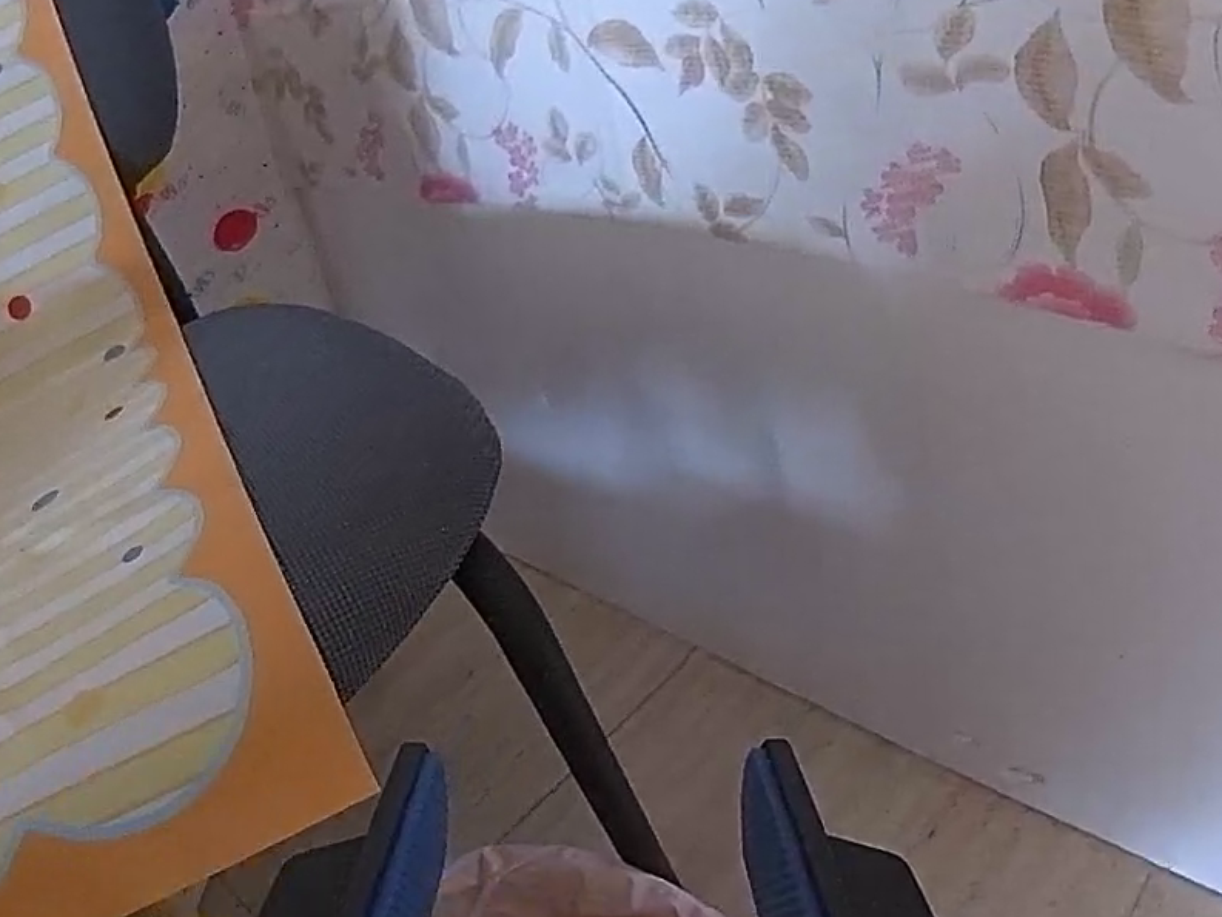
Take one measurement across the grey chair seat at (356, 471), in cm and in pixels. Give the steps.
Actual size ≈ 8.8 cm
Edge pixels: (258, 514), (484, 416)
Size in the image = √((484 − 258)² + (514 − 416)²) = 246 px
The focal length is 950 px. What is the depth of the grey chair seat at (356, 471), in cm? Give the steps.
Distance from the camera = focal length × actual size / size in the image = 950 × 8.8 / 246 = 34.0 cm
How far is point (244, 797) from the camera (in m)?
0.255
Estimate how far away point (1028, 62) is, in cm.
37.3
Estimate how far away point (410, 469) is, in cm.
32.1
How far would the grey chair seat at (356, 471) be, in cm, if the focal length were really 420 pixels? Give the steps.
Distance from the camera = focal length × actual size / size in the image = 420 × 8.8 / 246 = 15.0 cm
